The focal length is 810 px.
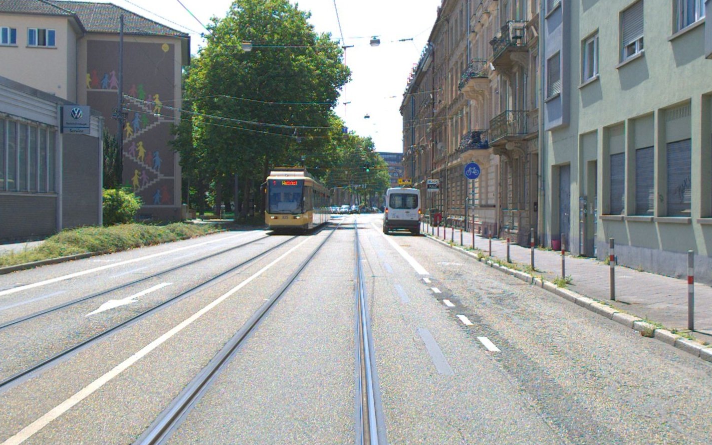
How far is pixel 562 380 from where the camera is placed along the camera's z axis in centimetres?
745

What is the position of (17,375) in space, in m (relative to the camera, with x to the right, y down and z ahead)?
(-3.05, 1.32, 7.36)

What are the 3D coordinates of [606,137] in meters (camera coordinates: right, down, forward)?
(6.88, -2.20, 21.93)

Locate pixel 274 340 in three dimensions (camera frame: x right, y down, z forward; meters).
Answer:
(-0.95, 1.32, 9.48)

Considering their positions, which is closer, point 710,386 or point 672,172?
point 710,386

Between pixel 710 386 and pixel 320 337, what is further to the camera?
pixel 320 337

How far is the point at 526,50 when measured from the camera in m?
31.3

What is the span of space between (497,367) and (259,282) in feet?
30.2

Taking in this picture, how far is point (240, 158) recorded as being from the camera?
56490mm

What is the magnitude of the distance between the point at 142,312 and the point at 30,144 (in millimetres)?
24075

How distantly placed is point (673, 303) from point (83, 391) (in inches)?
367

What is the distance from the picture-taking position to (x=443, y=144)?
59851mm

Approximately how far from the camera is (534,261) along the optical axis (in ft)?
73.2

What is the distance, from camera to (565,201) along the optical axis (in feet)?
88.6

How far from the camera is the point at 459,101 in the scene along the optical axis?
51.7 m

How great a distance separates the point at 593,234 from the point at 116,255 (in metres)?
14.6

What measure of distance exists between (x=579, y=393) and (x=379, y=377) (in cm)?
172

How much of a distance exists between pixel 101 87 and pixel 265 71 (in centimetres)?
1337

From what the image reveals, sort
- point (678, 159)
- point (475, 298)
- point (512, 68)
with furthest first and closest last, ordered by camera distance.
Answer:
point (512, 68) → point (678, 159) → point (475, 298)

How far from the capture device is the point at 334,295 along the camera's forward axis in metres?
14.5

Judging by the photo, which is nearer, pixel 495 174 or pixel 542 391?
pixel 542 391

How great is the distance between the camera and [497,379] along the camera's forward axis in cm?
741

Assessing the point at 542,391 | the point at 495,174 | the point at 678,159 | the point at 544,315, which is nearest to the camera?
the point at 542,391
